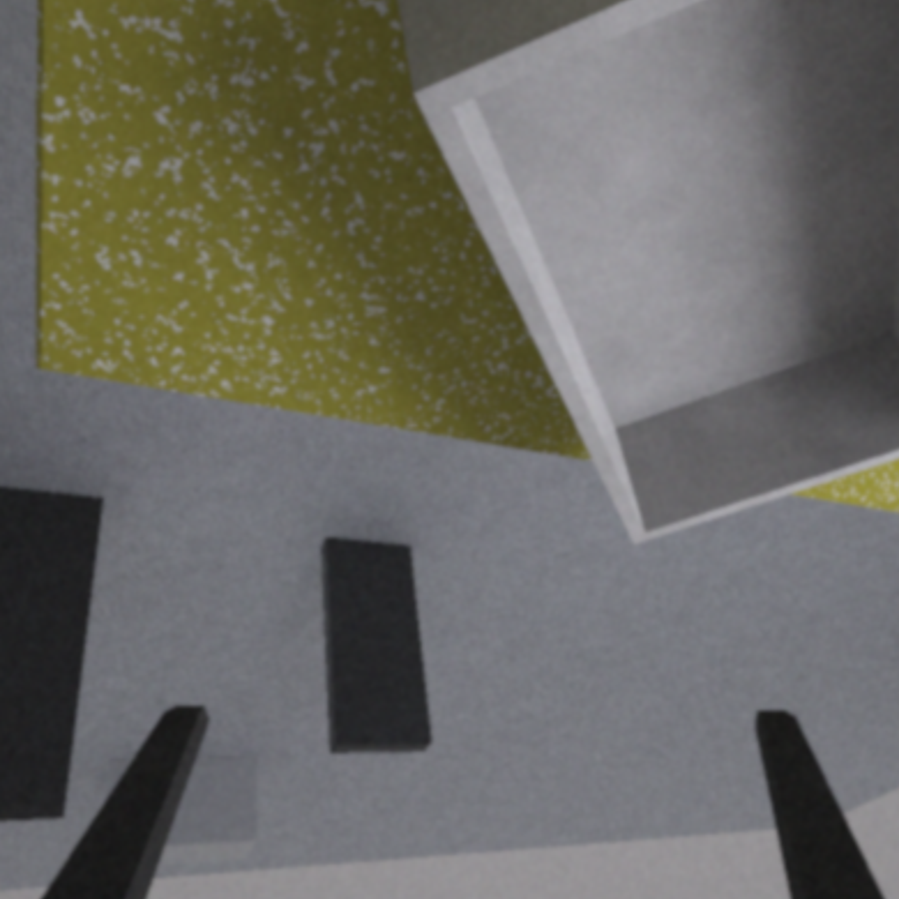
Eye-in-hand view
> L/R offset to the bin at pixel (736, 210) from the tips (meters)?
right: 0.083 m
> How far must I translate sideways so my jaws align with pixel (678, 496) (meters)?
right: 0.071 m
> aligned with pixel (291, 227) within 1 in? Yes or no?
no
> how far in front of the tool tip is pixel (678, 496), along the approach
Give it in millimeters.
225 mm
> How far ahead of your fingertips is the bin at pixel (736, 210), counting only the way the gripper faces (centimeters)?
24.5 cm
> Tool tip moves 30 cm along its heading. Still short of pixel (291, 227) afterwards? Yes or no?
no
